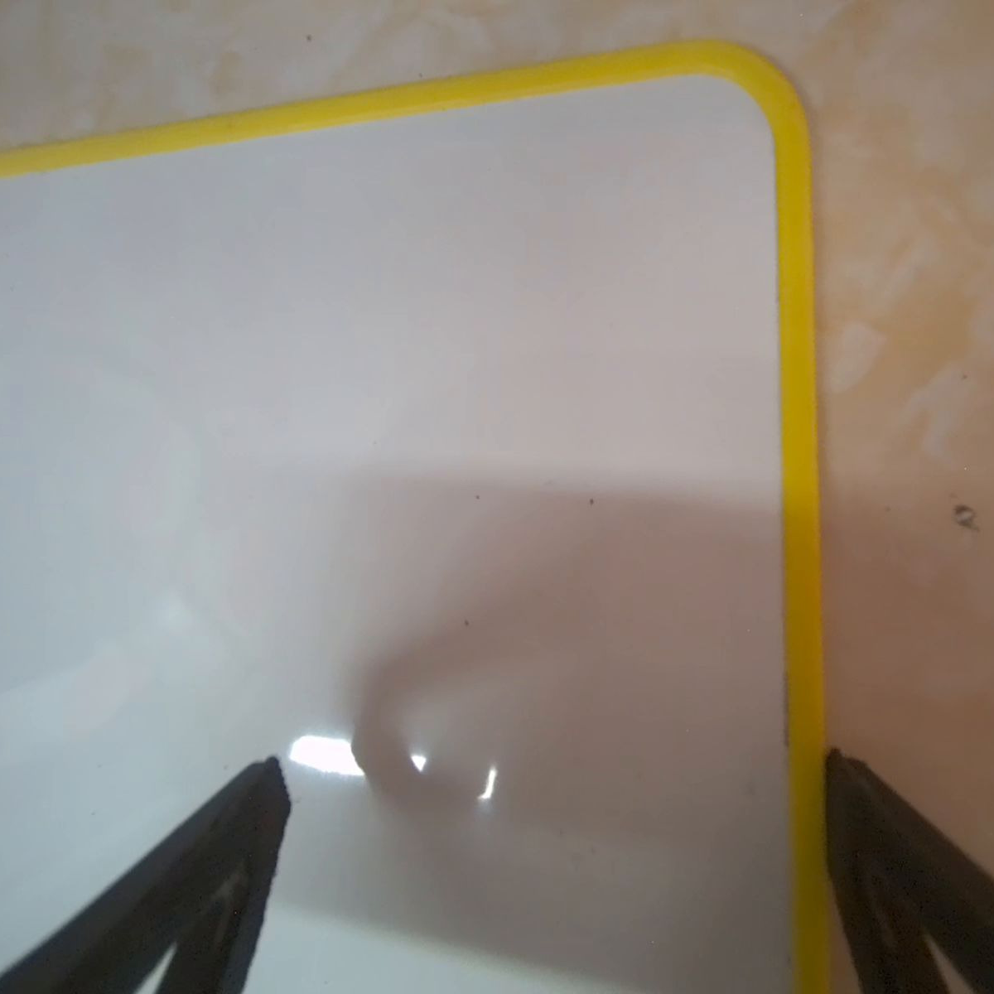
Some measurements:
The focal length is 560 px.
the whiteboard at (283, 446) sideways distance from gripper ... 0.056 meters left
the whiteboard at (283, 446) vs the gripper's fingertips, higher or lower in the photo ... higher
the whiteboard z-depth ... 0.120 meters
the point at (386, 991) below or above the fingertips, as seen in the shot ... below
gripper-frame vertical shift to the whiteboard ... 0.042 meters up
